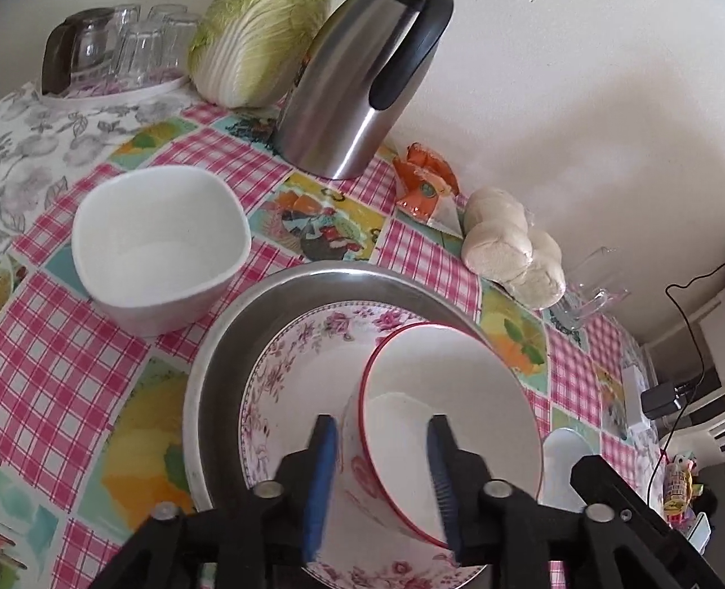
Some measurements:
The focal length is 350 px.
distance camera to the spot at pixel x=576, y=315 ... 0.423 m
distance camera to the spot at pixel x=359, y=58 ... 0.279 m
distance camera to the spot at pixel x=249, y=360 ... 0.163 m
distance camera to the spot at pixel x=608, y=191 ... 0.472 m
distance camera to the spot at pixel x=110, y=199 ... 0.177 m
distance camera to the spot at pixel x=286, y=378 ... 0.186 m
